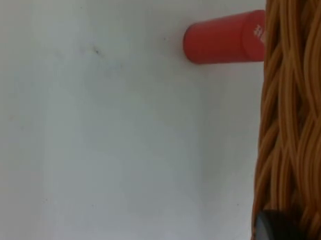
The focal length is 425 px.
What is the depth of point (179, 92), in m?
0.288
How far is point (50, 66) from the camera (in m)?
0.248
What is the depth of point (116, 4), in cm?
26.4
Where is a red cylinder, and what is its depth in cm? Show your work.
Pixel: (224, 38)
Opposite edges: (223, 17), (225, 62)
Apparent size = sqrt((225 - 223)^2 + (62 - 17)^2) = 45 px
Real size ≈ 2.7 cm
Depth = focal length * real size / apparent size = 425 * 2.7 / 45 = 25.5 cm
